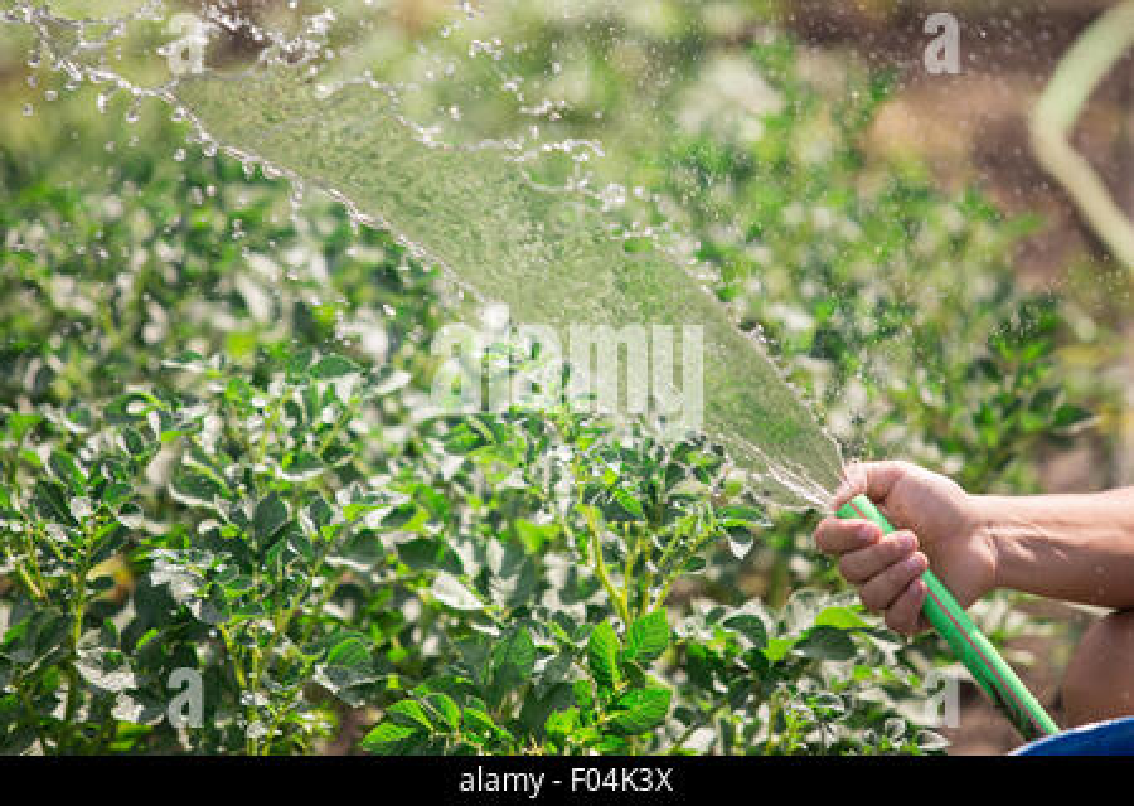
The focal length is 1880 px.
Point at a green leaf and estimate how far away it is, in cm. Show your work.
Pixel: (603, 656)
Endpoints: (603, 623), (606, 686)
Size in the image = √((606 - 603)² + (686 - 623)²) = 63 px
True size ≈ 3.8 cm
Distance = focal length · true size / size in the image = 1880 · 3.8 / 63 = 113.4 cm
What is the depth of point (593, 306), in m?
1.311
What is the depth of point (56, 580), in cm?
121.7
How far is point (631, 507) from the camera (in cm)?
118.4
